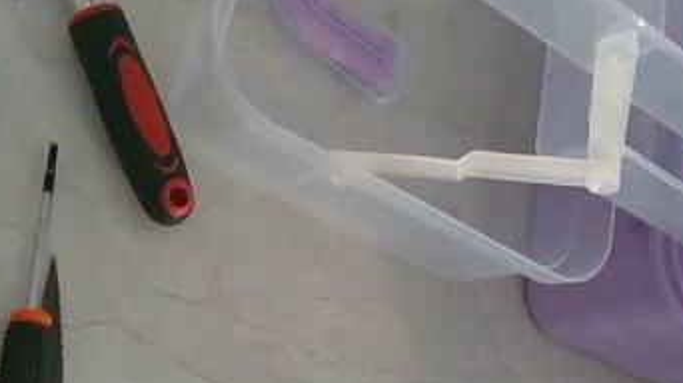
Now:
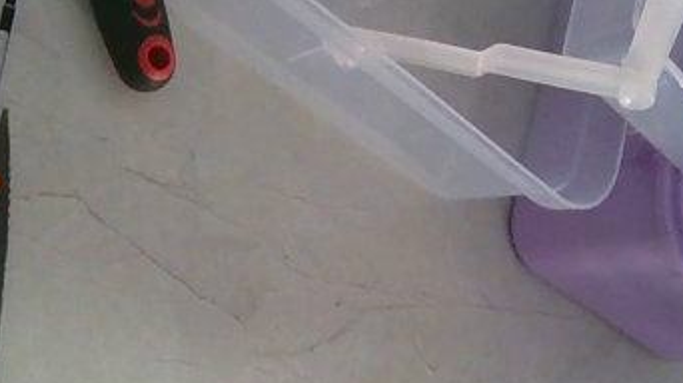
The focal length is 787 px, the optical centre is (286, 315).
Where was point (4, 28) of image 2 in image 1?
[48, 190]
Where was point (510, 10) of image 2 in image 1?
[503, 100]
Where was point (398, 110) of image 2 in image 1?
[395, 215]
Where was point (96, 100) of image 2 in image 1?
[130, 238]
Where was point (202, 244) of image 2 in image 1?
[234, 350]
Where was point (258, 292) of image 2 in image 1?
out of view
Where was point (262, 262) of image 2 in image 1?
[291, 360]
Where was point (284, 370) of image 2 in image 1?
out of view
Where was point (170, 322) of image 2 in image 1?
out of view
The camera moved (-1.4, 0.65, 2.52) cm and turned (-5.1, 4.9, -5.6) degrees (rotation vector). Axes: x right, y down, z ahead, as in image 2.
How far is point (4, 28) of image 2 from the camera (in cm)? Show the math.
Same point in image 1: (48, 190)
Lens distortion: small
Corrected for the turn = (48, 190) rotated by (5.1, -4.9, 5.6) degrees = (-15, 85)
Disparity in y = 85 - 28 = 57 px
Pixels from centre = 85 - 315 = -230 px
Depth = (focal length · move down - pixels from centre · move ahead) / disparity = (787 · 0.65 - (-230) · 2.52) / 57 = (511.55 - (-579.6)) / 57 = 1091.15 / 57 = 19.1 cm
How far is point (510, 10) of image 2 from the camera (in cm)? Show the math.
Same point in image 1: (503, 100)
Lens distortion: small
Corrected for the turn = (503, 100) rotated by (5.1, -4.9, 5.6) degrees = (460, 48)
Disparity in x = 460 - 510 = -50 px
Pixels from centre = 460 - 286 = 174 px
Depth = (focal length · move right - pixels from centre · move ahead) / disparity = (787 · (-1.4) - 174 · 2.52) / (-50) = (-1101.8 - 438.48) / (-50) = -1540.28 / (-50) = 30.8 cm
